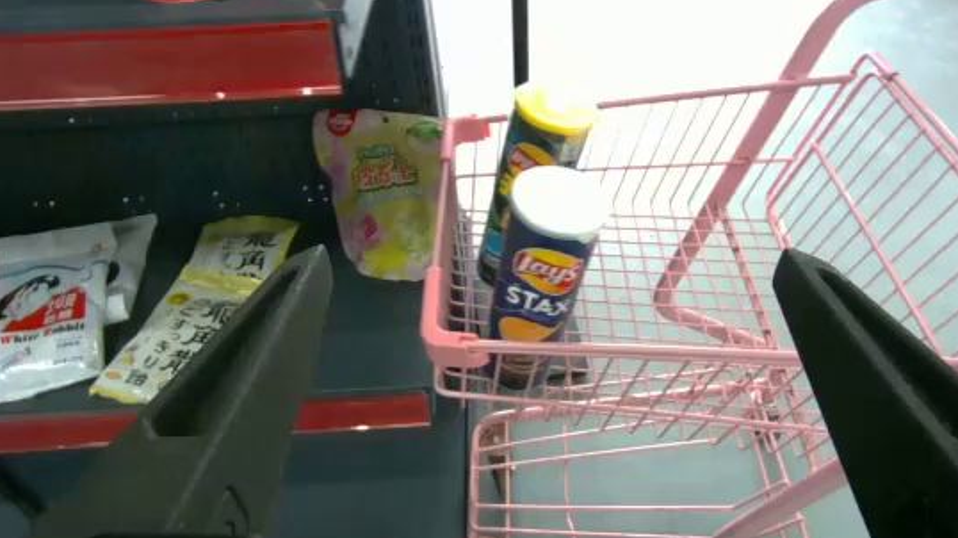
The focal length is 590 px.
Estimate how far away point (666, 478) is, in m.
1.117
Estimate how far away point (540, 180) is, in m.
0.399
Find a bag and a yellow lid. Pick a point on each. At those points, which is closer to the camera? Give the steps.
Bag: pixel (47, 346), depth ≈ 66.2 cm
Yellow lid: pixel (556, 111), depth ≈ 46.7 cm
Comparison: 46.7 < 66.2
Closer to the camera: yellow lid
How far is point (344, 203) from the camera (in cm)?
71.3
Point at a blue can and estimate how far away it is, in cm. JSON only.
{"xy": [549, 232], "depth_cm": 37.8}
